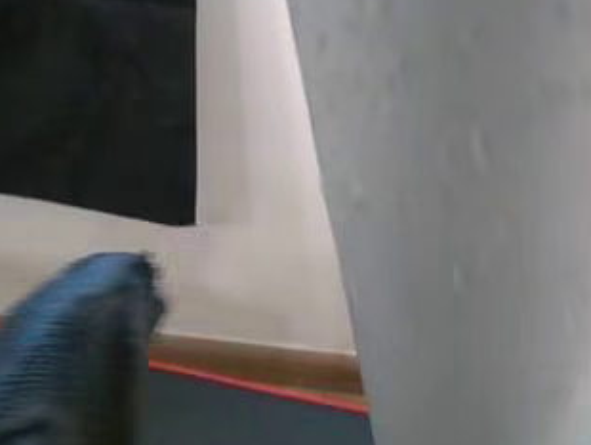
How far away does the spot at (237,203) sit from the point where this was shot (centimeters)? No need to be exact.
roughly 68 cm
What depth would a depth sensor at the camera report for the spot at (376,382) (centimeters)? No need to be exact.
roughly 7 cm
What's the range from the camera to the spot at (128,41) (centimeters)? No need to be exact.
roughly 51 cm
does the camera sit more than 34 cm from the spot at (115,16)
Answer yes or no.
yes
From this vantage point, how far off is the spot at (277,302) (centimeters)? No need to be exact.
roughly 77 cm
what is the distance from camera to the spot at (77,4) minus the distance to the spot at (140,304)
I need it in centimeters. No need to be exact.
roughly 41 cm
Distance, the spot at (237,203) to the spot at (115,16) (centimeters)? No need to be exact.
roughly 23 cm
